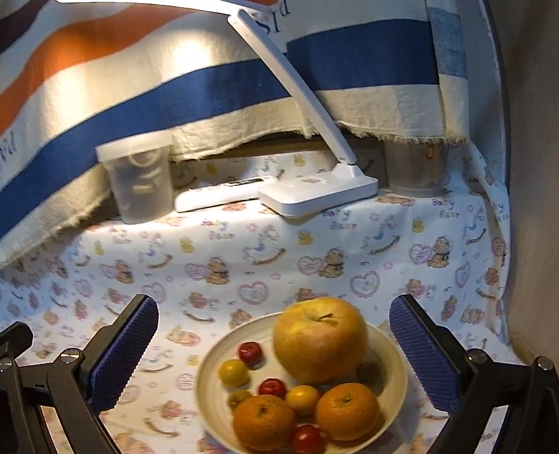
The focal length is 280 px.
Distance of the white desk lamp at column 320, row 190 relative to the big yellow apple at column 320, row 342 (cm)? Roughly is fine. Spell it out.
sixteen centimetres

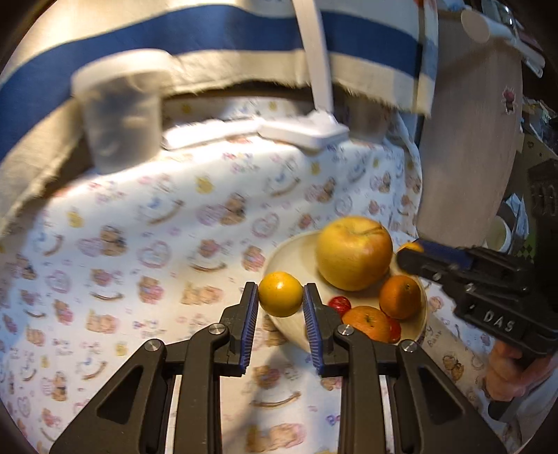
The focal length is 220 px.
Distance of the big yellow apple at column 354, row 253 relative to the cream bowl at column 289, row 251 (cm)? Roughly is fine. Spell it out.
nine centimetres

